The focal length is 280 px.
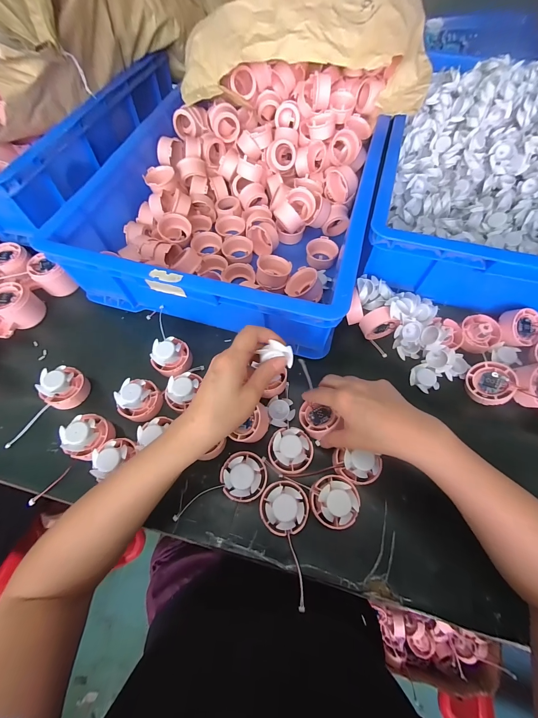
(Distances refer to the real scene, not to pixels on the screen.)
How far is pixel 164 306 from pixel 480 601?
526mm

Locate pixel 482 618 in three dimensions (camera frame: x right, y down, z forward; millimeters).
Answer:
(215, 261, 283)

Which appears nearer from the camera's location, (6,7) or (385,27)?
(6,7)

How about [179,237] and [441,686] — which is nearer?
[179,237]

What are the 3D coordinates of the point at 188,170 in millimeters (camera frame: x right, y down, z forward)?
(-145, -341, 507)

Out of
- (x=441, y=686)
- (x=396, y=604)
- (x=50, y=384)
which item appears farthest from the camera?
(x=441, y=686)

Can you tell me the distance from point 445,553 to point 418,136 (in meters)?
0.64

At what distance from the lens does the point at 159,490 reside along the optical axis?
26.2cm

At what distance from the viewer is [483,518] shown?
0.800ft

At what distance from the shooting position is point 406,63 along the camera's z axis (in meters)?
0.46

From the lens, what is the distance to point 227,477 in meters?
0.32

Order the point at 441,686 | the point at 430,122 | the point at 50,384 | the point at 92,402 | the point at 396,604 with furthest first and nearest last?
the point at 441,686
the point at 430,122
the point at 92,402
the point at 50,384
the point at 396,604

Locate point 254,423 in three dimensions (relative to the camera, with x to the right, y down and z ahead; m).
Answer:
(-0.018, 0.079, 0.344)

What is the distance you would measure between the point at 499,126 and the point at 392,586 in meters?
0.74

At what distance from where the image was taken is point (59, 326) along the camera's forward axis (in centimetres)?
46.0

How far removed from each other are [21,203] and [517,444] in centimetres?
78.1

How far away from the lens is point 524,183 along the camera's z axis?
19.64 inches

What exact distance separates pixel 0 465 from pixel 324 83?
0.77 metres

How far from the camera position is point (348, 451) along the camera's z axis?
32.5cm

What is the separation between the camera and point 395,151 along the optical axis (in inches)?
17.41

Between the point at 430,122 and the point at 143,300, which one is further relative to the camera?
the point at 430,122

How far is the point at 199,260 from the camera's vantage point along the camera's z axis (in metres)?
0.46

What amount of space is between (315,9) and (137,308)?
21.15 inches
